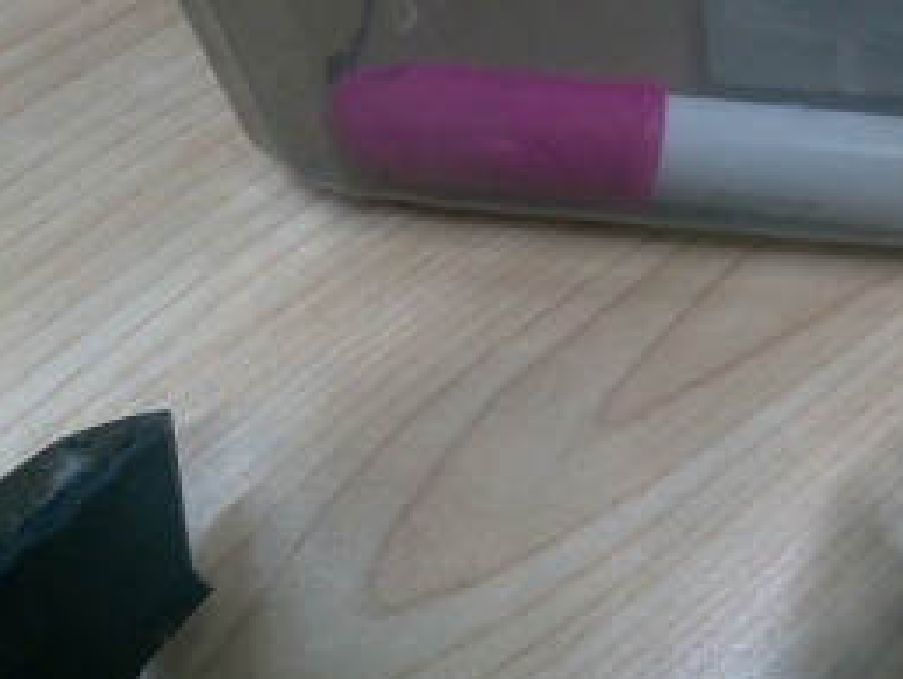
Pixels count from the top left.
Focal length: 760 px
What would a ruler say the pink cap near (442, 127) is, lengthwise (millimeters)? My estimate is 45 mm.
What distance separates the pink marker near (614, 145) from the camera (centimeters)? About 10.4 cm from the camera.
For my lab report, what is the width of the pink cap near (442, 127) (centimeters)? 1.6 cm, roughly.
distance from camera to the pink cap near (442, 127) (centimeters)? Estimated at 10.5 cm.
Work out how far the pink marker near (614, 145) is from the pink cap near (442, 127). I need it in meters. Around 0.024 m.
